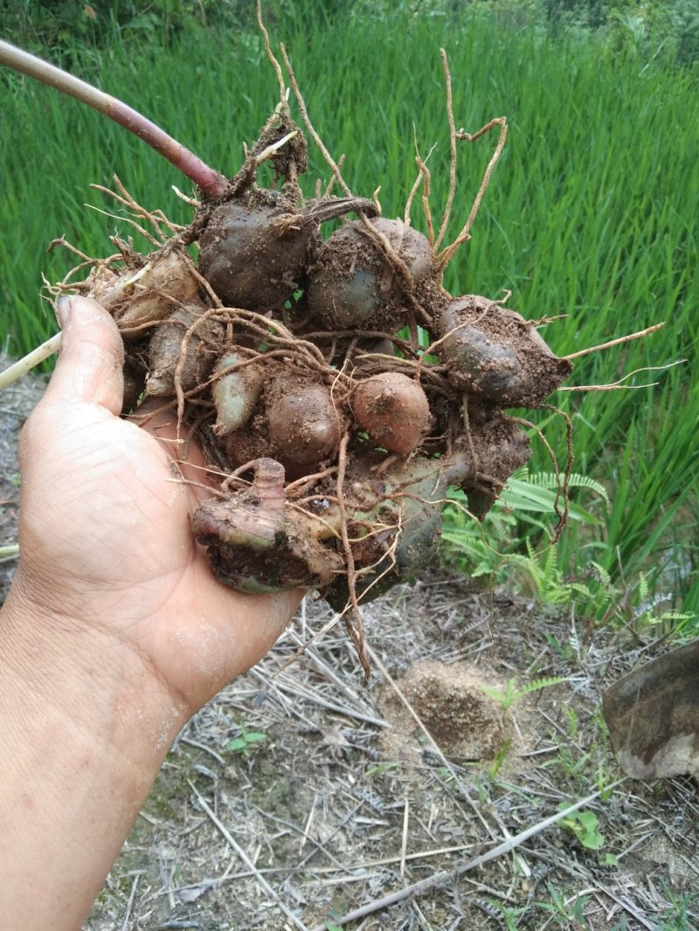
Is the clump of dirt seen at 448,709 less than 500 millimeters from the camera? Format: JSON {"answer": false}
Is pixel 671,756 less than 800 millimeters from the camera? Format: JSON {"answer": false}
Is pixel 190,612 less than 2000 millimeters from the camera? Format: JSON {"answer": true}
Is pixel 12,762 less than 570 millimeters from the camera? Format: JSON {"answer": false}
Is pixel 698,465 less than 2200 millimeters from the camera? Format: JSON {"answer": true}
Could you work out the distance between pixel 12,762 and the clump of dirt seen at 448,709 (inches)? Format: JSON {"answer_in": 22.9}
